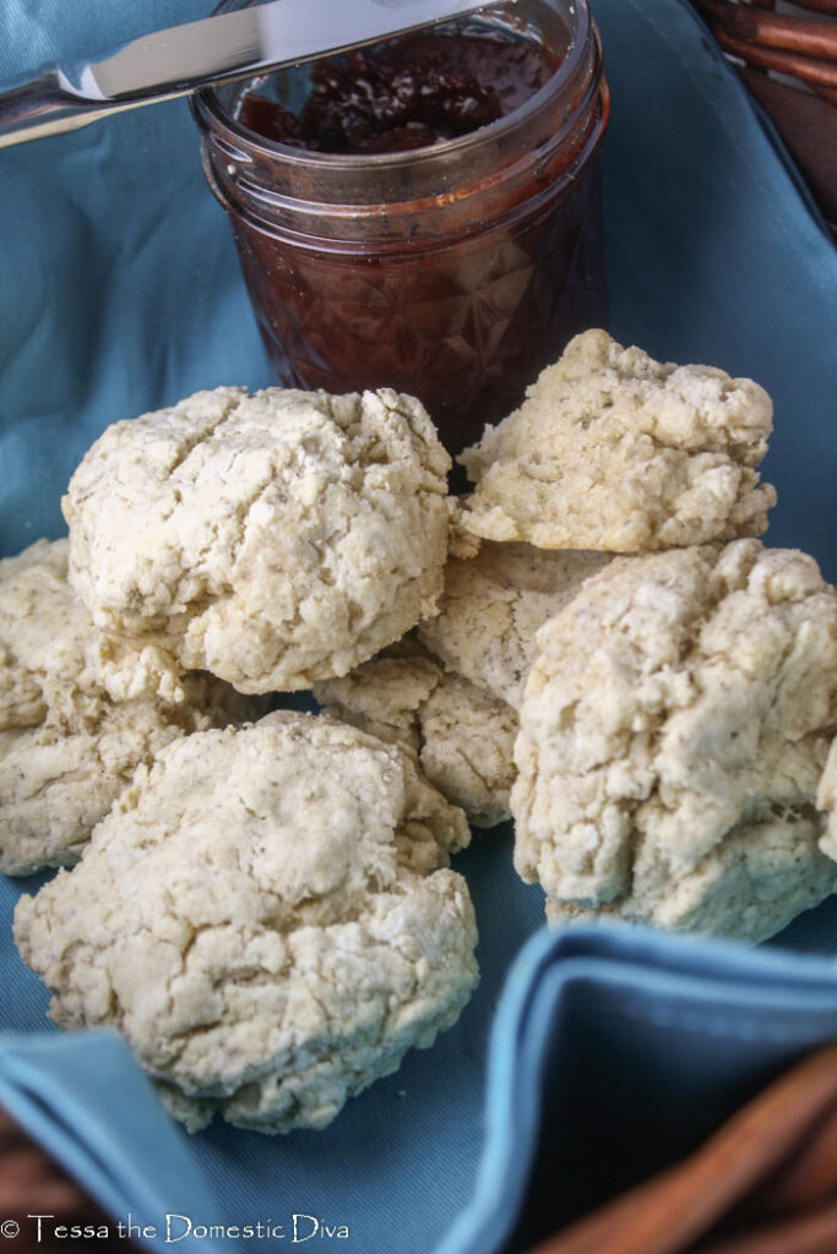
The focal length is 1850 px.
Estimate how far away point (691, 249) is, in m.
0.38
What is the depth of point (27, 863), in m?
0.32
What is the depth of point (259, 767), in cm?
29.5
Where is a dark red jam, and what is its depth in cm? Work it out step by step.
Position in the image: (420, 214)
Endpoints: (259, 320), (605, 98)
Apparent size = sqrt((605 - 259)^2 + (320 - 98)^2) = 411 px
Real size: about 7.6 cm
Depth = focal length * real size / apparent size = 1850 * 7.6 / 411 = 34.2 cm
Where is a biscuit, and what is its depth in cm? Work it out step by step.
Position in the image: (264, 922)
Endpoints: (53, 993), (467, 839)
Apparent size = sqrt((467 - 53)^2 + (993 - 839)^2) = 442 px
Real size: about 6.8 cm
Depth = focal length * real size / apparent size = 1850 * 6.8 / 442 = 28.5 cm
